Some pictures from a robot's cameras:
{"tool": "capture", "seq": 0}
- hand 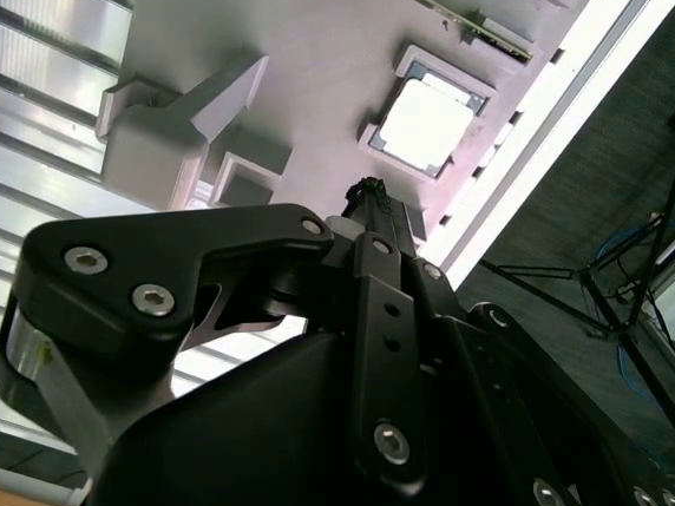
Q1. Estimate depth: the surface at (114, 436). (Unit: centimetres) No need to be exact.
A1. 7

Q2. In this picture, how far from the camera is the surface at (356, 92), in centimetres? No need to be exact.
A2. 27

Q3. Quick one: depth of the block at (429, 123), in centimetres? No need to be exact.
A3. 26

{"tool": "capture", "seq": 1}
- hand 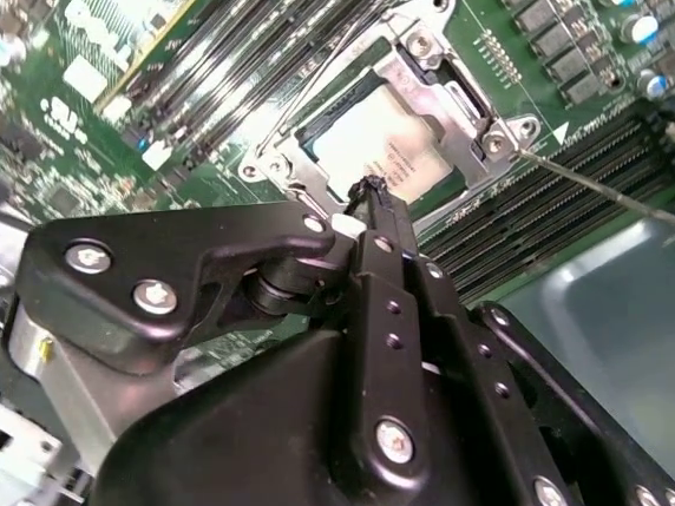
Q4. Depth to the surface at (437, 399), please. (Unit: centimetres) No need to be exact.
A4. 9

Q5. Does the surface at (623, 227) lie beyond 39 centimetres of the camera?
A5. nope

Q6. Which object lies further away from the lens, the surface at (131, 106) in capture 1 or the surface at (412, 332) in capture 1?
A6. surface at (131, 106) in capture 1

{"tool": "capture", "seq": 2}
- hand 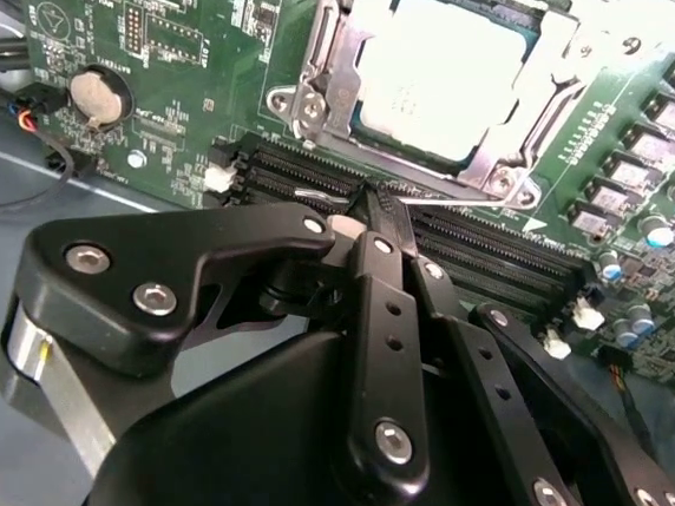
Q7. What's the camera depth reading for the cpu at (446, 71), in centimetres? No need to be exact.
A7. 14

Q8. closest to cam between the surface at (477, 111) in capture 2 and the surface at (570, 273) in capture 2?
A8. surface at (477, 111) in capture 2

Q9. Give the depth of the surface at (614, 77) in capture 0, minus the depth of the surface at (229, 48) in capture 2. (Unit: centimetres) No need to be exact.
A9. 11

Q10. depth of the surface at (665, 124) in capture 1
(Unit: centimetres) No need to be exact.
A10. 16

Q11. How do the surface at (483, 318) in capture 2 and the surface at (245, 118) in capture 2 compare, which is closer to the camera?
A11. surface at (483, 318) in capture 2

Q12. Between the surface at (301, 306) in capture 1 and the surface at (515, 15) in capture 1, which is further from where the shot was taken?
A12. surface at (515, 15) in capture 1

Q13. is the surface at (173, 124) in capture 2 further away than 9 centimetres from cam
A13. yep

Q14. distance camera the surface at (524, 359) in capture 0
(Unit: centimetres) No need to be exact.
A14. 11

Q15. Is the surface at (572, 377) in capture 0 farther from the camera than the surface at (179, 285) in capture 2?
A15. yep

